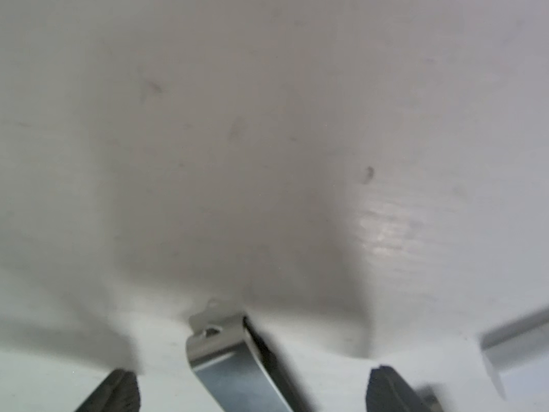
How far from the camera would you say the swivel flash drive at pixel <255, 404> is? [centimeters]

I'd say 9.8 cm.

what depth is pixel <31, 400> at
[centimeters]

That's 10.5 cm.

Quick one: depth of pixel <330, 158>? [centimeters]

The depth is 7.5 cm.

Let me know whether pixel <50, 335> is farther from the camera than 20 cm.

No

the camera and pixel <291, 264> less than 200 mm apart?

Yes

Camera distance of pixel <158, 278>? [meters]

Estimated at 0.087 m.

